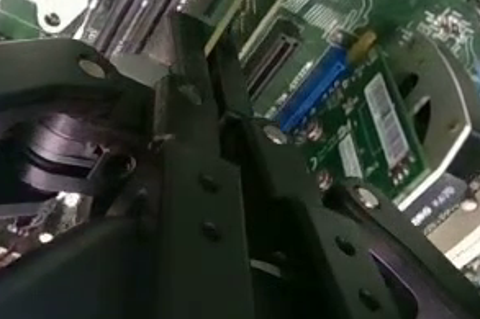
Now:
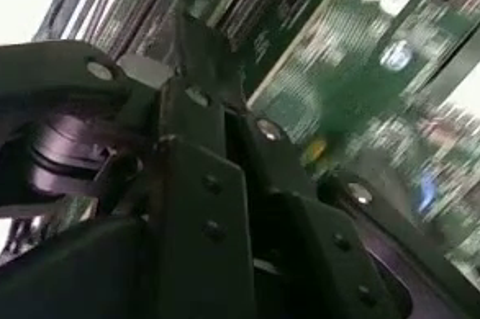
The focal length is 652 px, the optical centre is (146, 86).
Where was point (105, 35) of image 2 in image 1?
out of view
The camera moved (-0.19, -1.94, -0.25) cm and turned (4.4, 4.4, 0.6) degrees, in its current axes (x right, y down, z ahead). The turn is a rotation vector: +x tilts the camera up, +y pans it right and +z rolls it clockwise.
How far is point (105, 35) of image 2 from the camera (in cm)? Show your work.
Match in image 1: out of view, so can't triangulate
Depth by eye ≈ 19.5 cm
